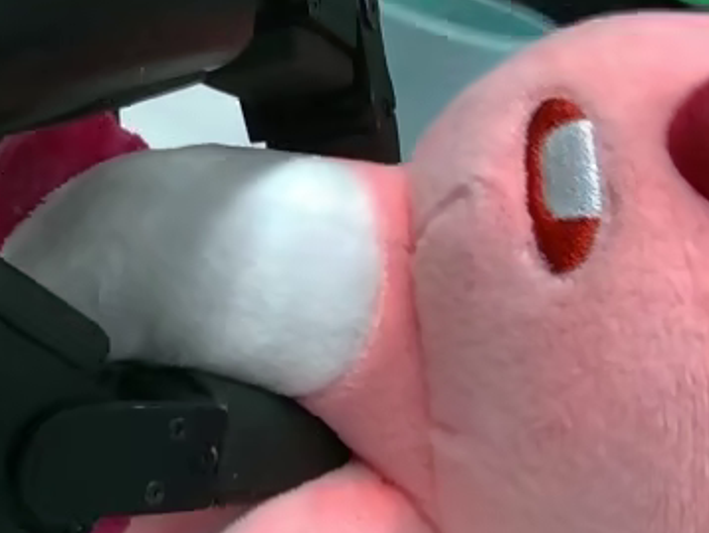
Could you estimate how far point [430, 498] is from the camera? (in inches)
4.0in
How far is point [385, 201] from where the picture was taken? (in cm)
10.2cm
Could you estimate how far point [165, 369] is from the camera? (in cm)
9.7cm
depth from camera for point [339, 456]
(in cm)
10.8cm
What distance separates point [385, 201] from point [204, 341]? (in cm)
2.9cm
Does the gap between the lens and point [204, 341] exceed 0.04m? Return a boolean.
true
